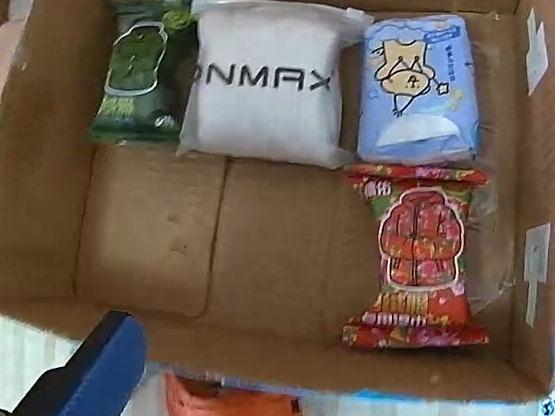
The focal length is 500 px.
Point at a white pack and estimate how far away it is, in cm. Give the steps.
Location: (267, 87)
Edge pixels: (197, 71), (341, 88)
Span in the image = √((341 - 197)² + (88 - 71)²) = 145 px
Real span ≈ 9.1 cm
Distance = focal length × real span / span in the image = 500 × 9.1 / 145 = 31.4 cm
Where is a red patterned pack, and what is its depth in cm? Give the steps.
Location: (416, 256)
Edge pixels: (414, 168), (414, 348)
Span in the image = 348 - 168 = 180 px
Real span ≈ 10.5 cm
Distance = focal length × real span / span in the image = 500 × 10.5 / 180 = 29.2 cm
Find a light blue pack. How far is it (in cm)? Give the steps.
Location: (420, 91)
Edge pixels: (361, 89), (475, 89)
Span in the image = 475 - 361 = 114 px
Real span ≈ 6.9 cm
Distance = focal length × real span / span in the image = 500 × 6.9 / 114 = 30.3 cm
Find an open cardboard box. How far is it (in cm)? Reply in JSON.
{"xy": [30, 144], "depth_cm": 29.2}
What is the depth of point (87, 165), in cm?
35.2
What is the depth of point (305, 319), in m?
0.31
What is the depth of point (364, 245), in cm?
31.8
